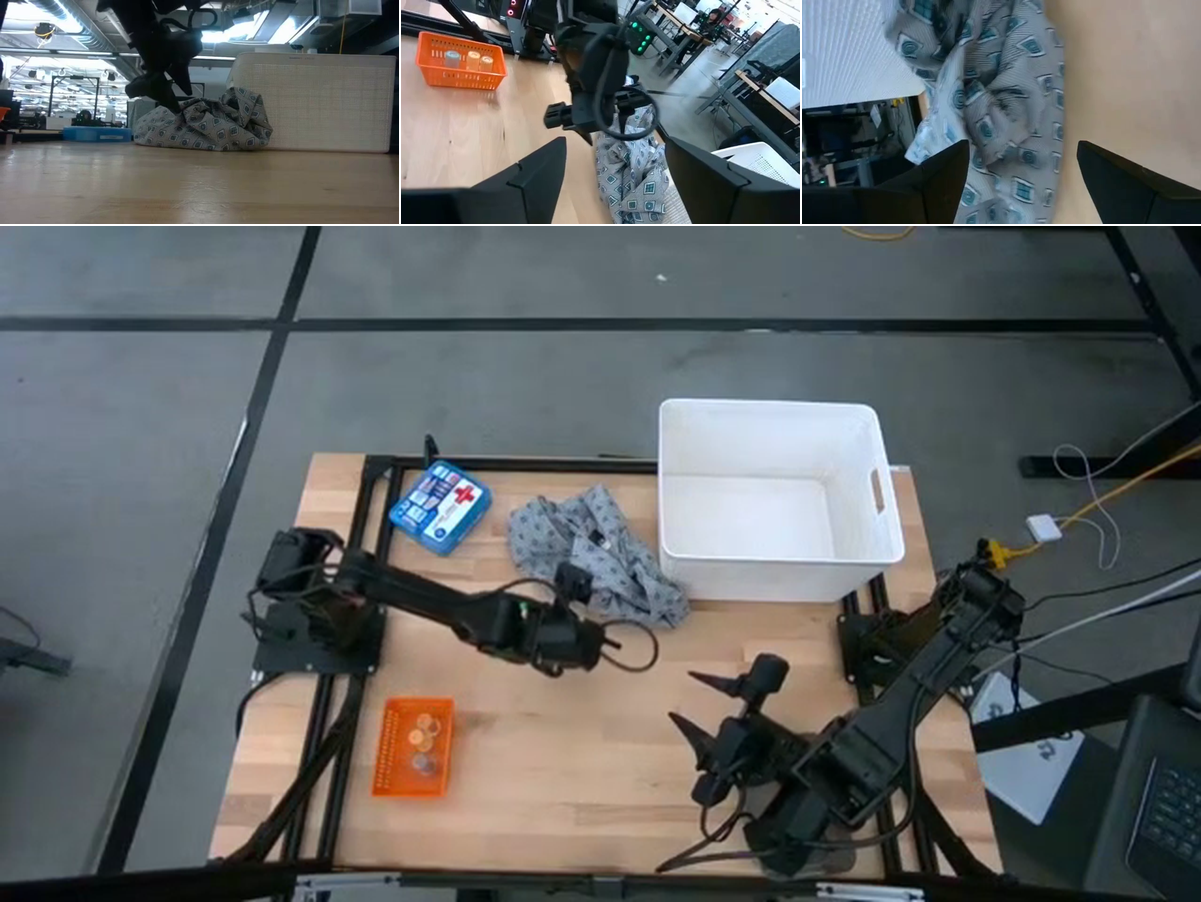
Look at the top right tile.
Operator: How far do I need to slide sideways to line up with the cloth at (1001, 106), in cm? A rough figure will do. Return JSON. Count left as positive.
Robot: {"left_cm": 1}
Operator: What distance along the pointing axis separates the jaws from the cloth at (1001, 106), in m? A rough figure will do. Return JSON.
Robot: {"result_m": 0.03}
